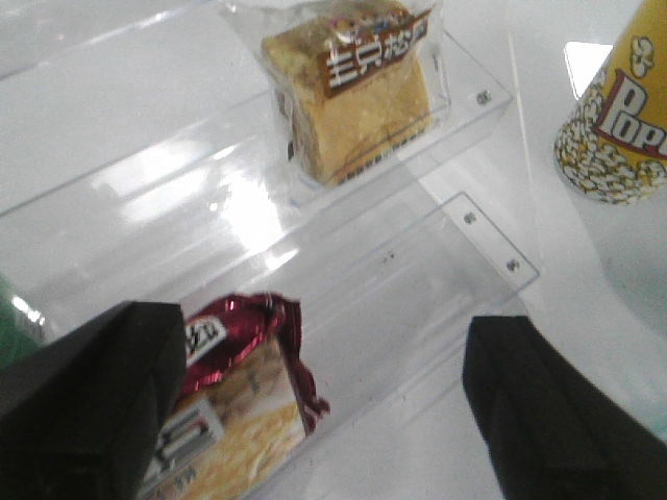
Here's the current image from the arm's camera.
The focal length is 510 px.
The camera sees point (x=205, y=428) at a depth of 21.5 cm.
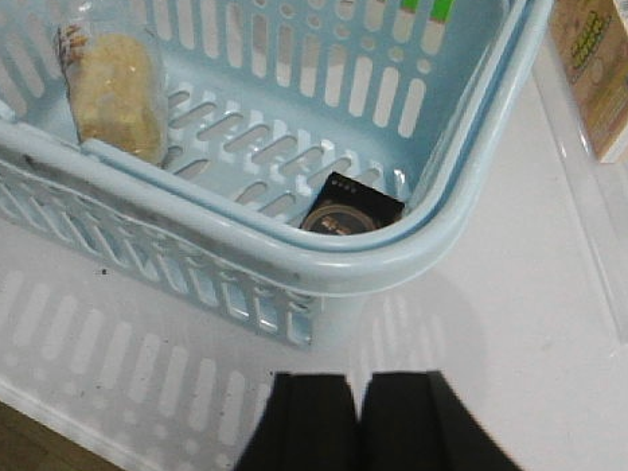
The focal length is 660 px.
The camera sees point (x=531, y=190) at a depth of 48.2 cm.
